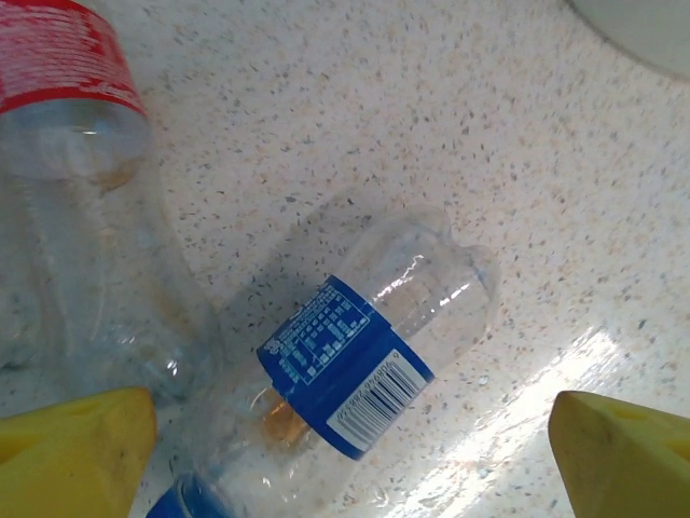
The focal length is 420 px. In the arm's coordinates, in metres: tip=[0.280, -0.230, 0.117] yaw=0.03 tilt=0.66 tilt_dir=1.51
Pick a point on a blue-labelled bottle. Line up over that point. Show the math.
Blue-labelled bottle: pixel (350, 362)
Where the gripper would land: (341, 388)
Error right in the picture: about 0.003 m
Error up in the picture: about 0.008 m
Picture right, in the arm's axes = (cos(yaw), sin(yaw)) = (cos(0.03), sin(0.03)) = (1.000, 0.030)
Picture up, in the arm's axes = (-sin(yaw), cos(yaw)) = (-0.030, 1.000)
Move = error right * picture right + error up * picture up = 0.003 * (1.000, 0.030) + 0.008 * (-0.030, 1.000) = (0.003, 0.008) m
Target = tip + move = (0.280, -0.230) + (0.003, 0.008) = (0.283, -0.222) m
Distance to move = sqrt(0.003^2 + 0.008^2) = 0.009 m
Lined up to begin with (within 0.02 m)? 0.009 < 0.02, so yes
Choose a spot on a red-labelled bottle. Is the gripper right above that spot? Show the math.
Red-labelled bottle: pixel (74, 162)
Where the gripper would land: (341, 388)
Error right in the picture: about -0.100 m
Error up in the picture: about 0.079 m
Picture right, in the arm's axes = (cos(yaw), sin(yaw)) = (cos(0.03), sin(0.03)) = (1.000, 0.030)
Picture up, in the arm's axes = (-sin(yaw), cos(yaw)) = (-0.030, 1.000)
Move = error right * picture right + error up * picture up = -0.100 * (1.000, 0.030) + 0.079 * (-0.030, 1.000) = (-0.102, 0.076) m
Target = tip + move = (0.280, -0.230) + (-0.102, 0.076) = (0.178, -0.154) m
Distance to move = sqrt((-0.102)^2 + 0.076^2) = 0.127 m
Lined up (within 0.02 m)? 0.127 >= 0.02, so no
